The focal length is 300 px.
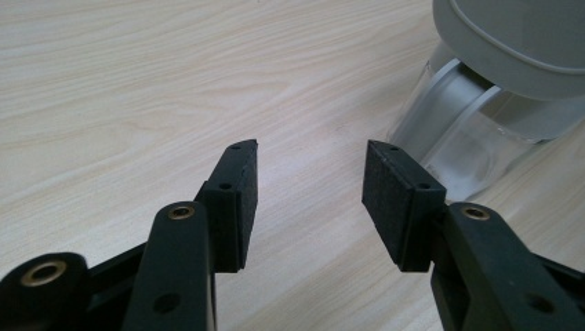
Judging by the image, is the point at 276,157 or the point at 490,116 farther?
the point at 276,157

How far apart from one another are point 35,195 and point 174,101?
0.10 m

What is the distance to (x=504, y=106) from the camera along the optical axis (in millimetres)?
133

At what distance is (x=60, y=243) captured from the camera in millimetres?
151

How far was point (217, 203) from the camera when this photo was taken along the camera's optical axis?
0.08 metres

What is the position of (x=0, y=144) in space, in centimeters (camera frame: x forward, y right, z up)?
(17.9, -17.6, 1.3)

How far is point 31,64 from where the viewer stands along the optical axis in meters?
0.22

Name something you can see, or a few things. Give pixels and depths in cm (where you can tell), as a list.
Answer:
- container (469, 131)
- lid (518, 35): 10.5 cm

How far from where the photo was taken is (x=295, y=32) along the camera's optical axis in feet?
0.94

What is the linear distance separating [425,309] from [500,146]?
0.09m

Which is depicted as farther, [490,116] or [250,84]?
[250,84]

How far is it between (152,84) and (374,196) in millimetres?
193

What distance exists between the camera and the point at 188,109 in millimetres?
213

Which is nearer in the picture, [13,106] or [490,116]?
[490,116]

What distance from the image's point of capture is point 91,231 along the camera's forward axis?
0.16 metres

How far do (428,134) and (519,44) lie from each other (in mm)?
47

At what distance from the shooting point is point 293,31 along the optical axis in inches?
11.34

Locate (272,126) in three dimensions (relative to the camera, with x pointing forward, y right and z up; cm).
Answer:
(21.4, -1.4, 2.8)
